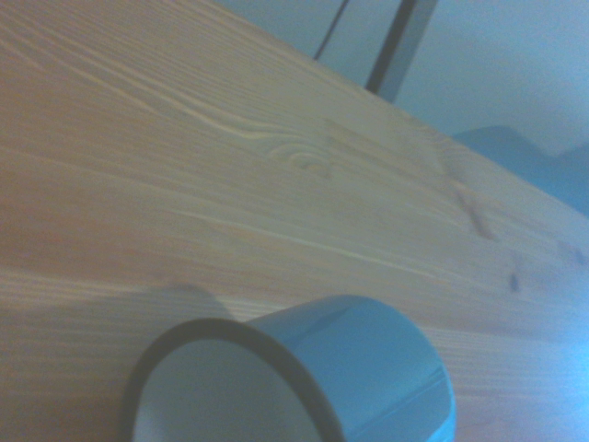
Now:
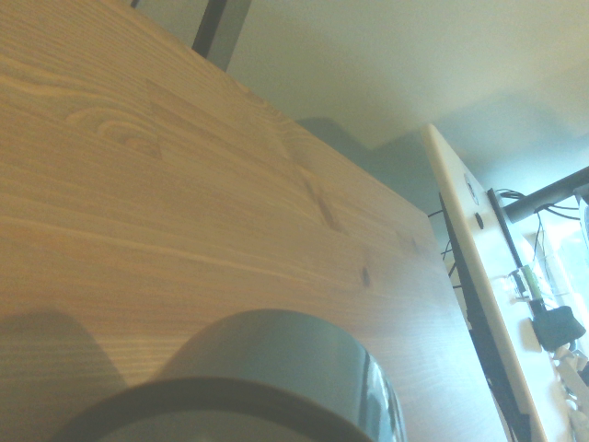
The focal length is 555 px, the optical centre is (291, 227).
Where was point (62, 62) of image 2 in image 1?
[267, 113]
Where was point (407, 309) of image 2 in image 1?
[559, 317]
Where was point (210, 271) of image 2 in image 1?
[361, 265]
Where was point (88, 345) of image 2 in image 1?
[274, 308]
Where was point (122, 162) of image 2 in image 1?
[303, 183]
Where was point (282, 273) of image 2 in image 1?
[424, 272]
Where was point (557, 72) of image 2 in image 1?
out of view
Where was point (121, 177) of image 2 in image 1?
[301, 194]
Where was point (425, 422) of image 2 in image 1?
[562, 422]
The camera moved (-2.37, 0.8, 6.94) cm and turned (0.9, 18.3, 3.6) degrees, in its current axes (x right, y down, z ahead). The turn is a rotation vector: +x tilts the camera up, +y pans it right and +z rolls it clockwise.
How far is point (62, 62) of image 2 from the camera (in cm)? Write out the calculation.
In image 1: (267, 113)
Lens distortion: small
Corrected for the turn = (267, 113) rotated by (-0.9, -18.3, -3.6) degrees = (73, 122)
Disparity in y = 122 - 62 = 60 px
Pixels from centre = 122 - 227 = -105 px
Depth = (focal length · move down - pixels from centre · move ahead) / disparity = (555 · 0.8 - (-105) · 6.94) / 60 = (444 - (-728.7)) / 60 = 1172.7 / 60 = 19.5 cm
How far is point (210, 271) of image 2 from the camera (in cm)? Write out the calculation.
In image 1: (361, 265)
Lens distortion: small
Corrected for the turn = (361, 265) rotated by (-0.9, -18.3, -3.6) degrees = (185, 275)
Disparity in x = 185 - 210 = -25 px
Pixels from centre = 185 - 291 = -106 px
Depth = (focal length · move right - pixels from centre · move ahead) / disparity = (555 · (-2.37) - (-106) · 6.94) / (-25) = (-1315.35 - (-735.64)) / (-25) = -579.71 / (-25) = 23.2 cm
